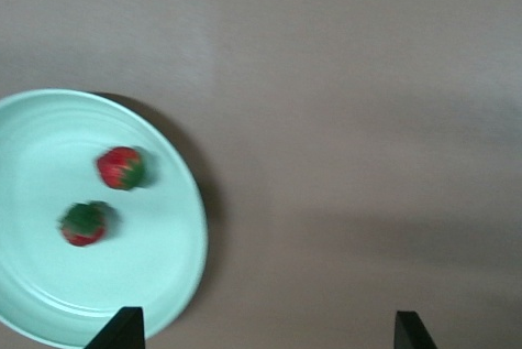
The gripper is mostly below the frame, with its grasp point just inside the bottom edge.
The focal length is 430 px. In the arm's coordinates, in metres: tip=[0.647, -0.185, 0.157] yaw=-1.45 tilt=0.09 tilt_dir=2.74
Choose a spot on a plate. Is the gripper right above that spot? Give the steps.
Plate: at (178, 268)
Spot straight below the gripper: (293, 219)
Gap right in the picture: about -0.087 m
Gap up in the picture: about -0.035 m
Picture right, in the arm's axes = (cos(yaw), sin(yaw)) = (cos(-1.45), sin(-1.45)) = (0.121, -0.993)
Picture up, in the arm's axes = (-sin(yaw), cos(yaw)) = (0.993, 0.121)
Move = gap right * picture right + gap up * picture up = -0.087 * (0.121, -0.993) + (-0.035) * (0.993, 0.121) = (-0.045, 0.082) m
Target = tip + move = (0.647, -0.185) + (-0.045, 0.082) = (0.602, -0.103) m
Length of the move = sqrt((-0.045)^2 + 0.082^2) = 0.094 m
Lined up (within 0.02 m)? 0.094 >= 0.02, so no
